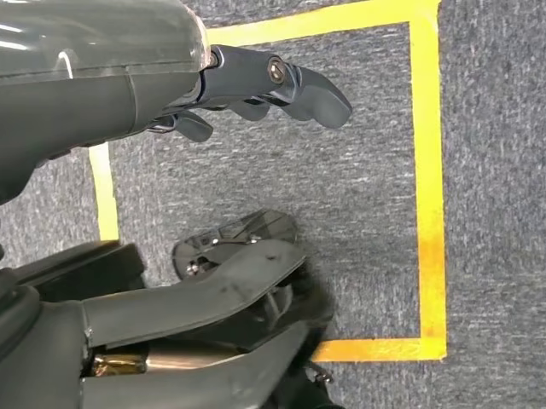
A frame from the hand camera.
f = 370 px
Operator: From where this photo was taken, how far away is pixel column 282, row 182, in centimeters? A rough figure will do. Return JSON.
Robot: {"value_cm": 25}
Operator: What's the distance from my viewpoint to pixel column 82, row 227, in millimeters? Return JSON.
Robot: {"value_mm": 275}
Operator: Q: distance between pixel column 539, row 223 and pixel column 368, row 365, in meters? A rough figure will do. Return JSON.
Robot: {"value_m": 0.14}
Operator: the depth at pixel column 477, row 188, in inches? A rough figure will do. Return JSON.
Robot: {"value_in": 9}
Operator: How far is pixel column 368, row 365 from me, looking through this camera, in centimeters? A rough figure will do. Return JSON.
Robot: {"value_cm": 25}
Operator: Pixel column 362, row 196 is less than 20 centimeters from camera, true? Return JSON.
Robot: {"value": false}
